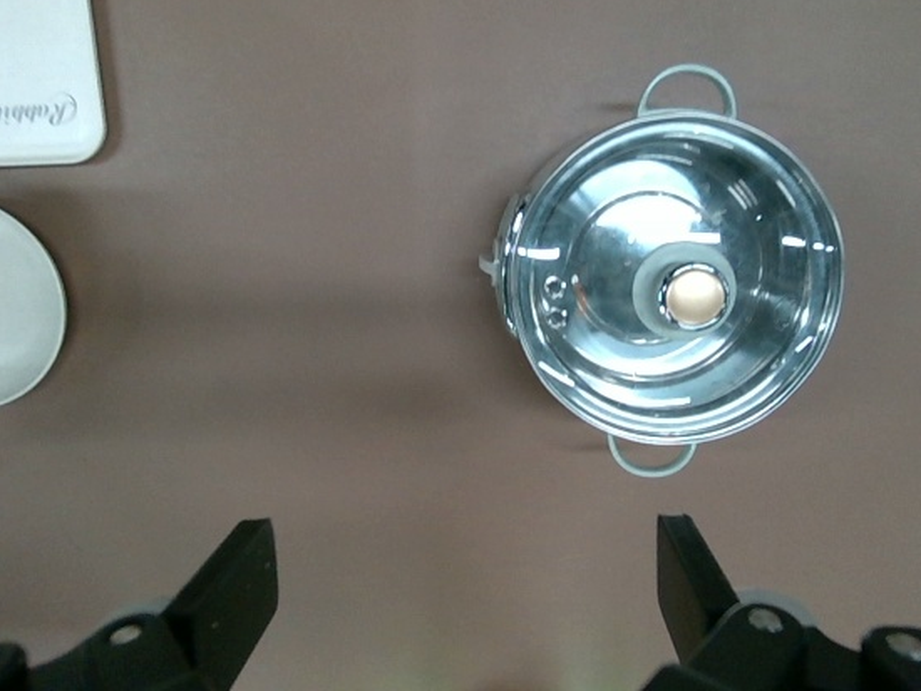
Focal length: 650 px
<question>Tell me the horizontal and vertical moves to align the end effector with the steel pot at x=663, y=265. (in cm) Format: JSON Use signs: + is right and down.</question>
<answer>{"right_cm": 11.5, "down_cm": -4.6}</answer>
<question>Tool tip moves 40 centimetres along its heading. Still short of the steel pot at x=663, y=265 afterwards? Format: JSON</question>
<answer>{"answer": false}</answer>
